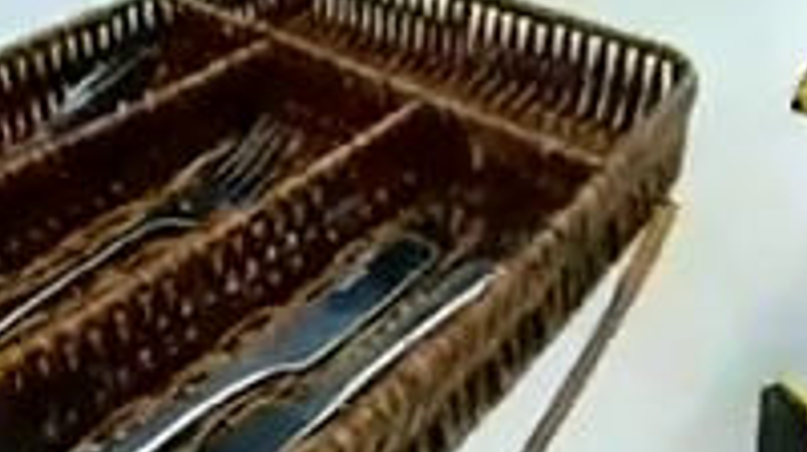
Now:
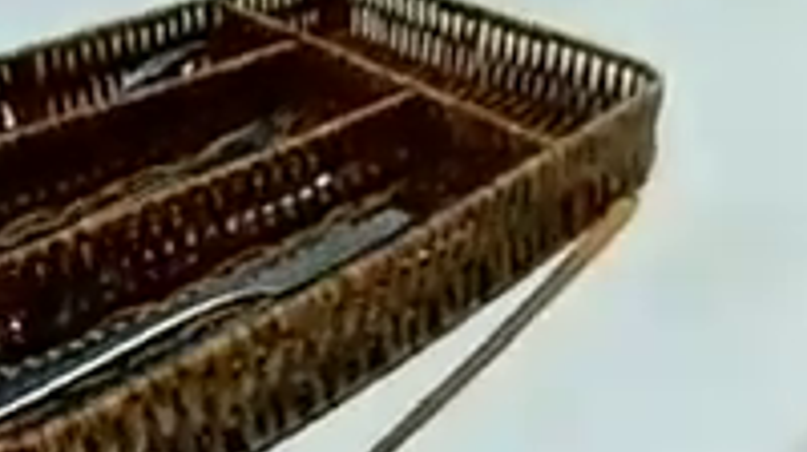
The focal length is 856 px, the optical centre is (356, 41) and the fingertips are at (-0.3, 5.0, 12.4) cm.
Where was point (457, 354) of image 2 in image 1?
[524, 422]
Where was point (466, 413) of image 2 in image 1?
out of view
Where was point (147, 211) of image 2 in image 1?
[137, 293]
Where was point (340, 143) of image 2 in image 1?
[346, 173]
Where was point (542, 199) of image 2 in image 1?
[594, 229]
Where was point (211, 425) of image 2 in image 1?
out of view
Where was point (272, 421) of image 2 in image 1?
out of view
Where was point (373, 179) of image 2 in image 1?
[381, 208]
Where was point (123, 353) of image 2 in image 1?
out of view
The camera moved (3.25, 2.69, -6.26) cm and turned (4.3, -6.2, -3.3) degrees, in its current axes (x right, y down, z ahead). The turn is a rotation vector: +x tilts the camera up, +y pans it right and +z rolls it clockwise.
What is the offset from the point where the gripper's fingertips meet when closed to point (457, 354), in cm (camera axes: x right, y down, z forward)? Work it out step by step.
Same point in image 1: (524, 422)
Lens distortion: too large to triangulate
Depth ≈ 29.1 cm
Right of the camera ≈ 3.6 cm
Down from the camera ≈ 11.2 cm
From the fingertips = (right, down, depth) − fingertips = (3.6, 11.2, 29.1) − (-0.3, 5.0, 12.4) = (3.9, 6.2, 16.7) cm
Would the fingertips close on that exact spot? no
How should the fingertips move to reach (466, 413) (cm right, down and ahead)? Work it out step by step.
Same point in image 1: out of view, so can't triangulate
Depth ≈ 26.4 cm
Right of the camera ≈ 3.6 cm
Down from the camera ≈ 12.4 cm
From the fingertips = (right, down, depth) − fingertips = (3.6, 12.4, 26.4) − (-0.3, 5.0, 12.4) = (3.9, 7.4, 14.0) cm
Would the fingertips close on that exact spot? no
